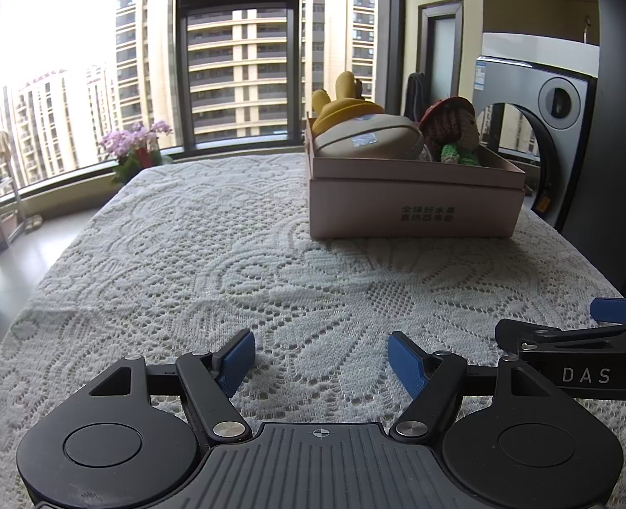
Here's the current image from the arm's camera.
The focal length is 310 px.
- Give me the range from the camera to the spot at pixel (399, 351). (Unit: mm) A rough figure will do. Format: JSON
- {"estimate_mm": 124}
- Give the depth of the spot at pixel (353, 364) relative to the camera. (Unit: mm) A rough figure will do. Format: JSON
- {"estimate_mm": 151}
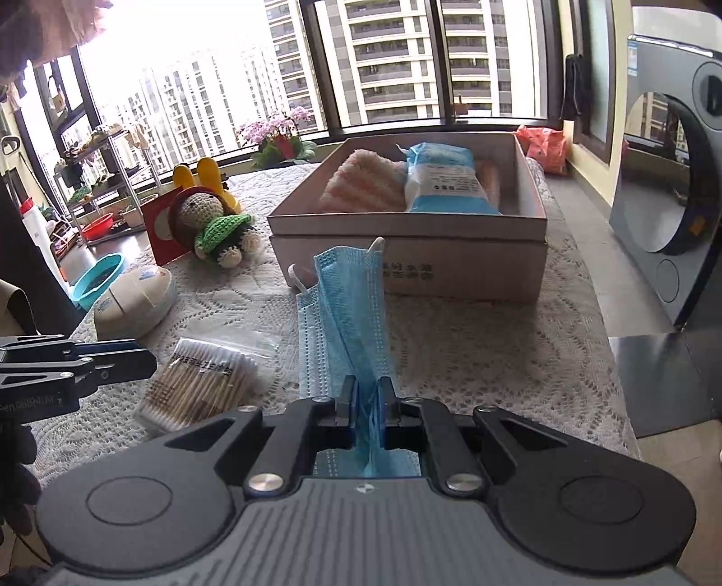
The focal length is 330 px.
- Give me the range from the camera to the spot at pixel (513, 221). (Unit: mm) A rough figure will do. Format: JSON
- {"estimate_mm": 182}
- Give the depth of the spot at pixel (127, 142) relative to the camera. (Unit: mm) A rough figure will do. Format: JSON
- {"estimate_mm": 1769}
